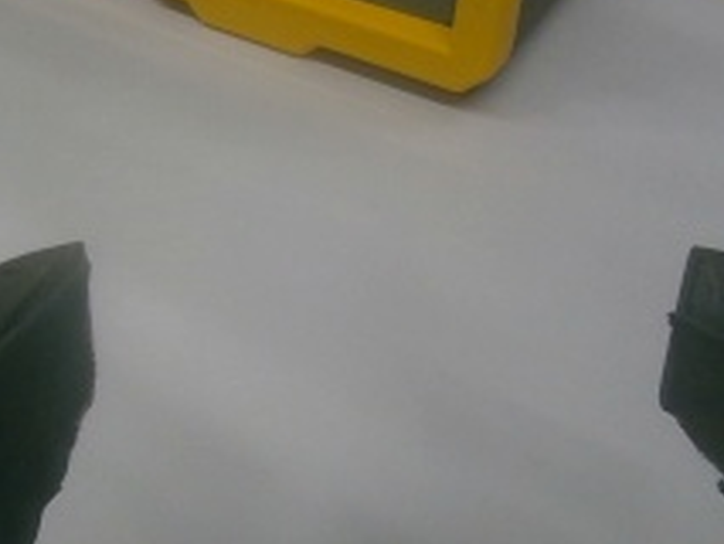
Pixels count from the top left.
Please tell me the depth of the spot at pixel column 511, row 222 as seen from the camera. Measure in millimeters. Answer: 233 millimeters
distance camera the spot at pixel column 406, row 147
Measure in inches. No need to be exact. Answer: 10 inches
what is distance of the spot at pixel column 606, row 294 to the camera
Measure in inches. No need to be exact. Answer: 8 inches
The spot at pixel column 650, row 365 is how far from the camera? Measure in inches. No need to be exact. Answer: 8 inches
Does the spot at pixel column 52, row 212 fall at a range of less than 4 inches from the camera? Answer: no
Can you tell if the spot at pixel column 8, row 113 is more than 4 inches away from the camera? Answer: yes
